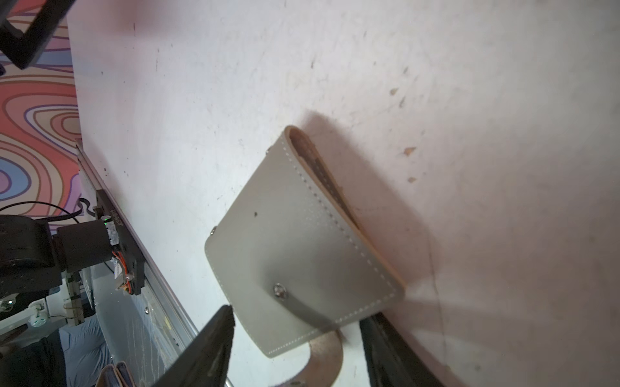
Q: Give me the range from the camera to point column 176, row 207. Report lengths in m.
A: 0.204
Q: Work out which of point column 290, row 208 and point column 108, row 69 is closer to the camera.
A: point column 290, row 208
Q: Which one is more distant from the lens: point column 423, row 196 or point column 137, row 101?
A: point column 137, row 101
Q: the depth at point column 543, row 303 in m?
A: 0.061
Q: Please tell me the depth of point column 209, row 206 as seen from the camera. Report lengths in m.
A: 0.164
Q: Straight-line distance, point column 543, row 303 to point column 290, row 208 in m?
A: 0.081
